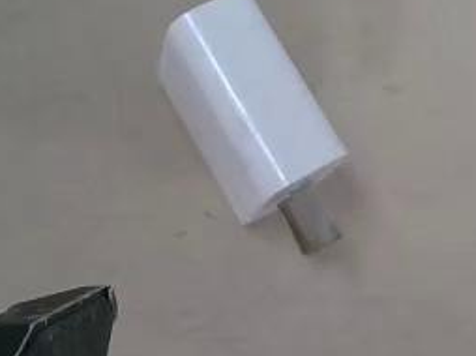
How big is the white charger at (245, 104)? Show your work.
True size ~ 6.3 cm
Opposite edges: (191, 11), (327, 245)
Apparent size = sqrt((327 - 191)**2 + (245 - 11)**2) = 271 px
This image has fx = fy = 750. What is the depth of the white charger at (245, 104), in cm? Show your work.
Depth = focal length * true size / apparent size = 750 * 6.3 / 271 = 17.4 cm
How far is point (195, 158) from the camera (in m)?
0.191
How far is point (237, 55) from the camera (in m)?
0.165
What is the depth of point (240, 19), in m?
0.166
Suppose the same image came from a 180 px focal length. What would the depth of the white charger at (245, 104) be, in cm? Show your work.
Depth = focal length * true size / apparent size = 180 * 6.3 / 271 = 4.2 cm
